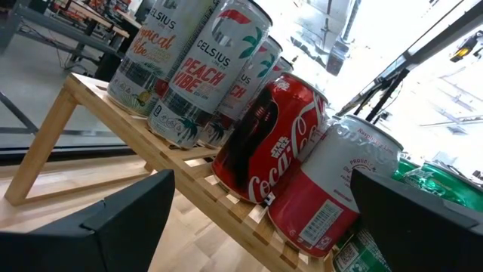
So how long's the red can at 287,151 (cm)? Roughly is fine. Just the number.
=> 12
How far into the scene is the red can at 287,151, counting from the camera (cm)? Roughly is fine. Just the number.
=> 22
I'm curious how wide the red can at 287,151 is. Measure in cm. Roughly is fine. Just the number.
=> 6
